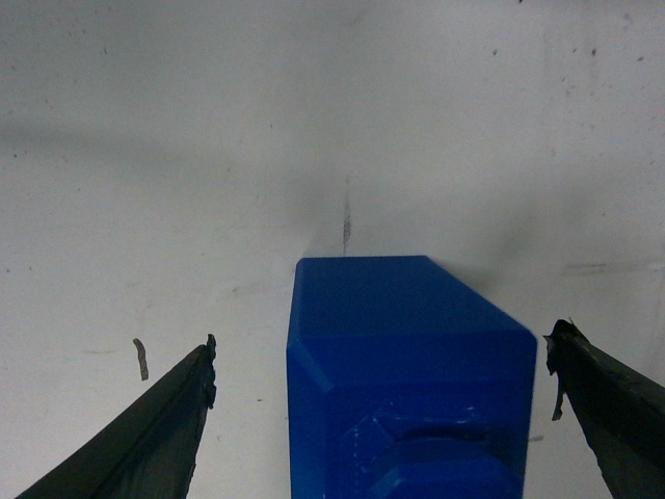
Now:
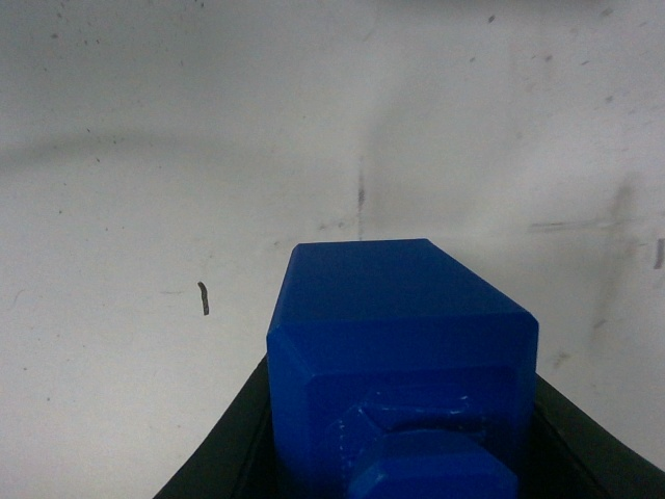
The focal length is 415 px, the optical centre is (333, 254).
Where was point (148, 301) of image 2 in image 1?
[66, 364]
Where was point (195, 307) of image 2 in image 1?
[130, 370]
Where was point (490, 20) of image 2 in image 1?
[520, 1]
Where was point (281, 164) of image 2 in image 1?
[241, 187]
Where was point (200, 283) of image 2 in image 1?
[135, 340]
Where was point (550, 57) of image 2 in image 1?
[595, 50]
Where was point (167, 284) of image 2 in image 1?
[92, 341]
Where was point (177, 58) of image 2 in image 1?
[98, 44]
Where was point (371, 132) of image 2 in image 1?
[360, 146]
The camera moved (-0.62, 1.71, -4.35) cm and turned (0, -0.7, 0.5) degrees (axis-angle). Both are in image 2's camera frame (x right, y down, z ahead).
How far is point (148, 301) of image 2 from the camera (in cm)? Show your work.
Match in image 1: (66, 364)
Lens distortion: small
With the camera's turn undone = (66, 364) rotated by (0, 0.7, -0.5) degrees = (74, 365)
Disparity in x = 74 - 148 = -74 px
Pixels from centre = 74 - 333 = -259 px
Depth = (focal length · move right - pixels from centre · move ahead) / disparity = (415 · (-0.62) - (-259) · (-4.35)) / (-74) = (-257.3 - 1126.65) / (-74) = -1383.95 / (-74) = 18.7 cm
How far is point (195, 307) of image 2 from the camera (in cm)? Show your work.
Match in image 1: (130, 370)
Lens distortion: small
With the camera's turn undone = (130, 370) rotated by (0, 0.7, -0.5) degrees = (137, 371)
Disparity in y = 371 - 307 = 64 px
Pixels from centre = 371 - 254 = 117 px
Depth = (focal length · move down - pixels from centre · move ahead) / disparity = (415 · 1.71 - 117 · (-4.35)) / 64 = (709.65 - (-508.95)) / 64 = 1218.6 / 64 = 19.0 cm
